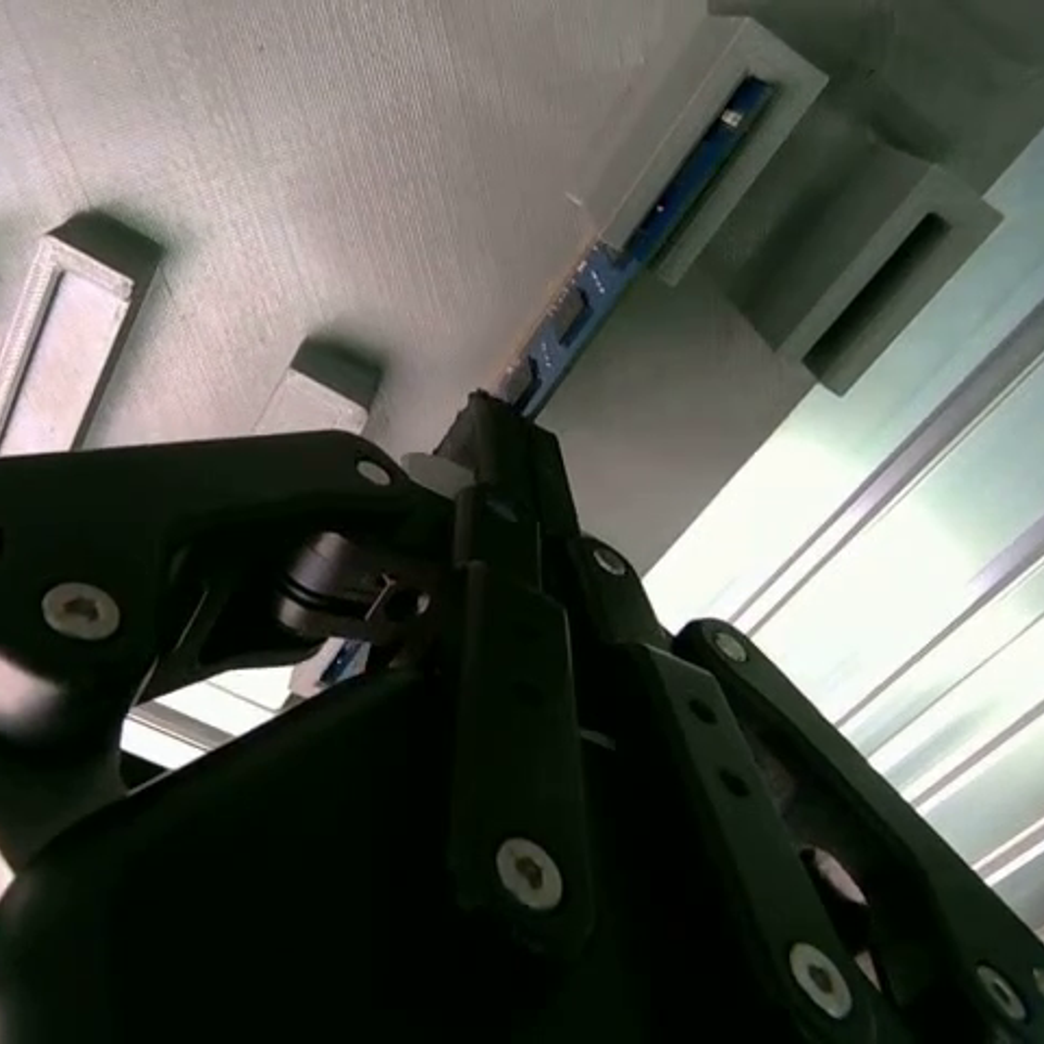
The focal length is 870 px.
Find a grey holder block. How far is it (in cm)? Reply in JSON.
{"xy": [903, 222], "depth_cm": 12.8}
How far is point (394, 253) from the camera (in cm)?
15.7
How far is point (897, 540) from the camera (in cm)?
19.3
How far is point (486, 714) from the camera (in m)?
0.080
